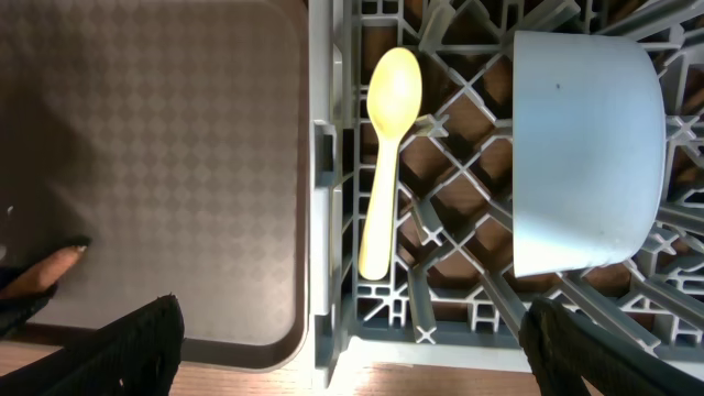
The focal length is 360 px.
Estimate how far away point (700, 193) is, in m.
0.228
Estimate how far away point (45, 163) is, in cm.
28.9
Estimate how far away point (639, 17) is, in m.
0.174
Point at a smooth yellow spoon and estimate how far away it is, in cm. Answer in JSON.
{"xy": [394, 95], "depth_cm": 21.2}
